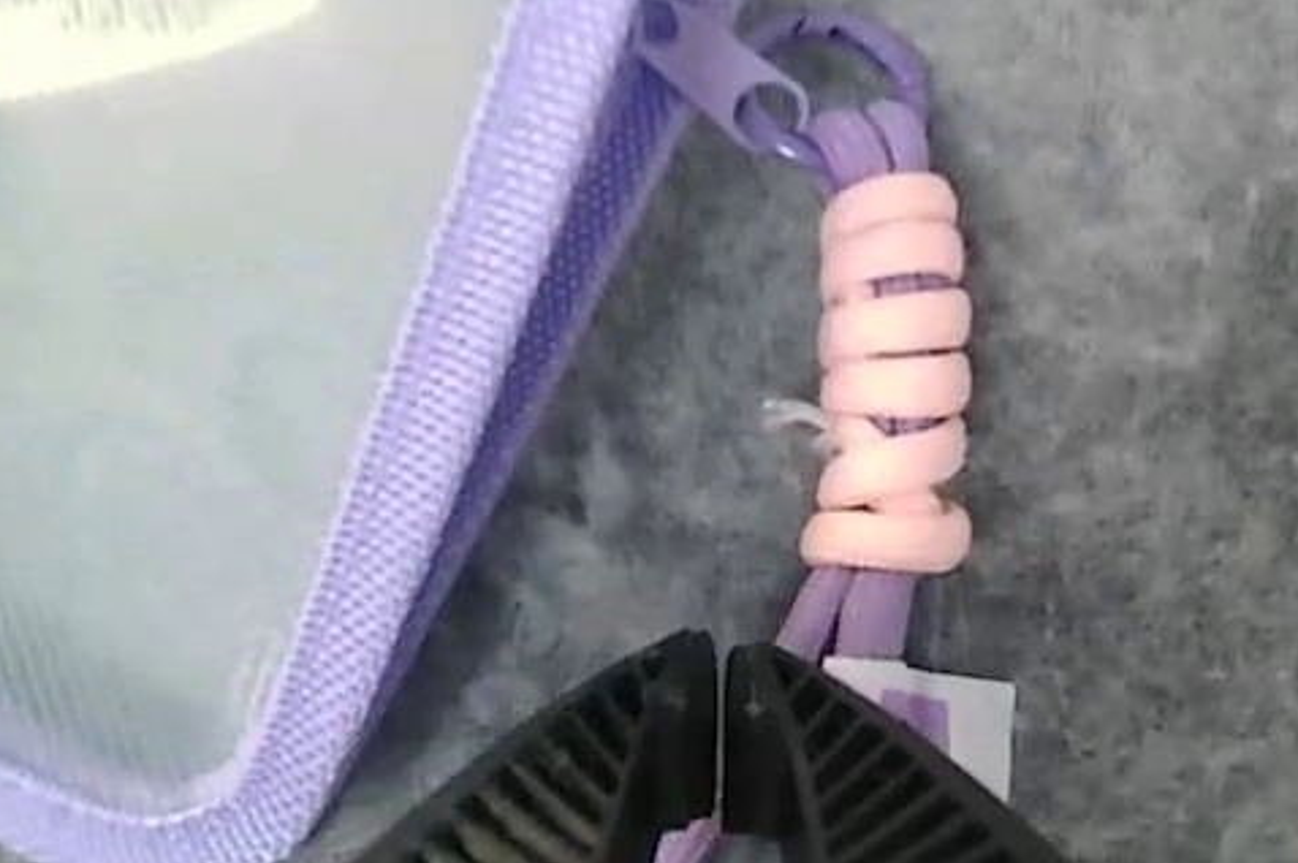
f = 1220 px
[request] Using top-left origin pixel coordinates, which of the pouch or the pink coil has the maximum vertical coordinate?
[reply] the pink coil
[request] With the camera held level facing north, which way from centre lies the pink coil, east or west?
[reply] east
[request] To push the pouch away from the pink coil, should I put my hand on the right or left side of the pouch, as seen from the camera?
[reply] right
